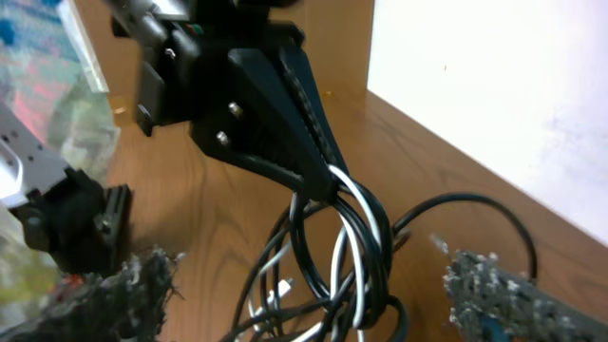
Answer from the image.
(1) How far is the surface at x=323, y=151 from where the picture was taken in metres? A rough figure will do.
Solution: Around 0.16 m.
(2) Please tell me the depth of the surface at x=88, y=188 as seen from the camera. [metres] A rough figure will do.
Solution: 0.40 m, roughly.
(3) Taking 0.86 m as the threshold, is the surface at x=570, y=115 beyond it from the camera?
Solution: No
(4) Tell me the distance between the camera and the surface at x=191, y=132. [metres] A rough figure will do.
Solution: About 0.18 m from the camera.
